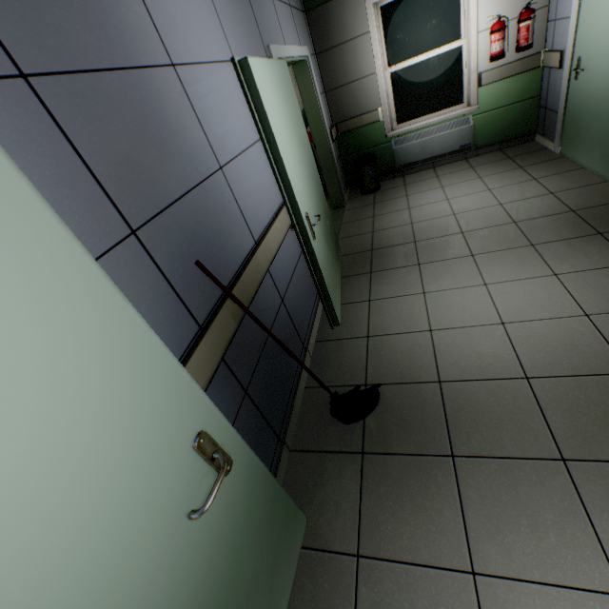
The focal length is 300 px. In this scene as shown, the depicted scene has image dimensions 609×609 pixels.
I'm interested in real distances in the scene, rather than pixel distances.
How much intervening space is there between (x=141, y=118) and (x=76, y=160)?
408mm

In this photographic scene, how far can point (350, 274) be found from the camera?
3.47 meters

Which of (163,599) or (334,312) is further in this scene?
(334,312)

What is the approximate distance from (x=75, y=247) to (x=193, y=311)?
0.69m

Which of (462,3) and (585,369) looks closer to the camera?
(585,369)

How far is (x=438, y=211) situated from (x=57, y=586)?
4.40 m

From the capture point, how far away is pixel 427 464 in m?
1.69

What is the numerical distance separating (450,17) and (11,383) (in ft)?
20.0

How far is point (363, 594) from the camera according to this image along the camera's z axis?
4.49ft

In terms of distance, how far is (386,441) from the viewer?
1866 mm

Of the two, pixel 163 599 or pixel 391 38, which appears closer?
pixel 163 599

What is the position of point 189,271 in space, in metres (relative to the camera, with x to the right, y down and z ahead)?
(-0.52, -0.15, 1.38)

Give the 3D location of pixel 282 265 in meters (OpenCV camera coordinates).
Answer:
(-0.17, -0.30, 2.37)

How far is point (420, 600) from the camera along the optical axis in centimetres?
129

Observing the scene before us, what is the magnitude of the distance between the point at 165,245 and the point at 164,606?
3.82 feet

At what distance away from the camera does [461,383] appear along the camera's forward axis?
2.00 m

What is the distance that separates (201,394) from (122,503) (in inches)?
13.5

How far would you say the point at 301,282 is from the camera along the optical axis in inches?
107

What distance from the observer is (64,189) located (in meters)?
0.91

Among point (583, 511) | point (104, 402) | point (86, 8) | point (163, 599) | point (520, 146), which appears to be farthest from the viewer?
point (520, 146)

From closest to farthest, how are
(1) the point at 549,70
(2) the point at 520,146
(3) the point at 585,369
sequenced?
(3) the point at 585,369 → (1) the point at 549,70 → (2) the point at 520,146

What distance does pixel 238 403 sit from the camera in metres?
1.59

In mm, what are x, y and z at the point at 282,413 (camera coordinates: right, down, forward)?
(-149, 728, 2033)
